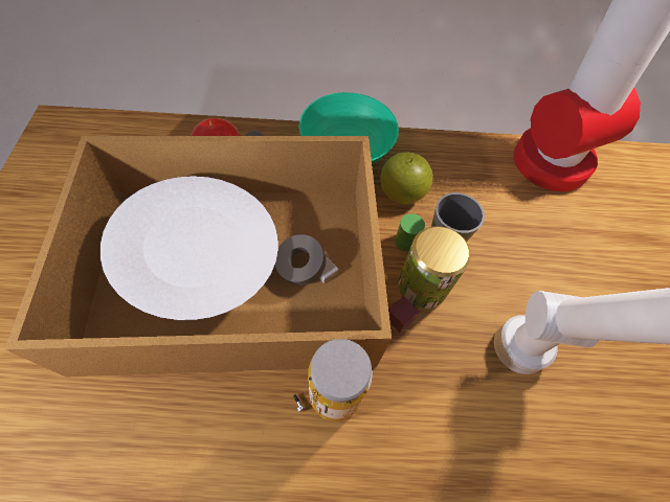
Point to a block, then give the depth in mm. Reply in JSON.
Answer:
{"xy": [402, 314], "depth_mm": 554}

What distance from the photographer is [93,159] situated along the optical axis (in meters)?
0.58

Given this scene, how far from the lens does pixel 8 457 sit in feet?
1.57

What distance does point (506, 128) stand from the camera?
5.536ft

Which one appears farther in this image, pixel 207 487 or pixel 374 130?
pixel 374 130

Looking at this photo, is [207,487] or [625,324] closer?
[625,324]

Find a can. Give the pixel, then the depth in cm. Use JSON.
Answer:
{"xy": [433, 266], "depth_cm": 50.3}

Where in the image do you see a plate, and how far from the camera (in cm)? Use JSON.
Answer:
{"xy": [188, 248], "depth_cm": 55.7}

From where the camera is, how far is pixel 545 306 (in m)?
0.45

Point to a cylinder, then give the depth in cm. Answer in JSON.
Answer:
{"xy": [408, 231], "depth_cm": 59.7}

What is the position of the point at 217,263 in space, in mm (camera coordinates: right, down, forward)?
(-159, 16, 554)

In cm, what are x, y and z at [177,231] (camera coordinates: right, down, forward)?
(-21.6, -2.7, 56.6)

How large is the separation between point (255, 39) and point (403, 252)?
5.500ft

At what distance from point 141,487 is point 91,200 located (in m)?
0.38

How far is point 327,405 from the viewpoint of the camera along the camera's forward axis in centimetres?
42.2

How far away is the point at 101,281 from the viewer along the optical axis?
58.9cm

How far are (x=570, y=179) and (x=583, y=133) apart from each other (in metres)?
0.10

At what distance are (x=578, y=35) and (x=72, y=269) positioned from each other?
241.7 cm

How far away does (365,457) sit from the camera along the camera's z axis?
0.49 m

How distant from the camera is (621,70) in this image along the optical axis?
54.9 cm

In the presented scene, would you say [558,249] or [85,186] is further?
[558,249]
